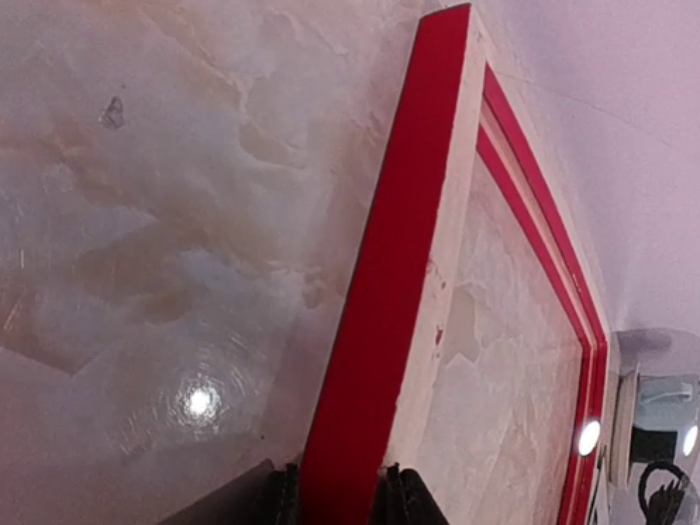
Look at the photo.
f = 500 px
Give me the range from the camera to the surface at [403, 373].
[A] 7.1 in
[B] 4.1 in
[B] 4.1 in
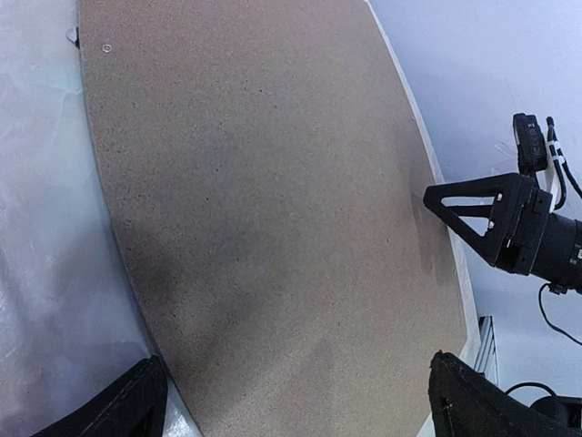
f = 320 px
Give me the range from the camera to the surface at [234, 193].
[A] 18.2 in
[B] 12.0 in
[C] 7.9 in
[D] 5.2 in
[D] 5.2 in
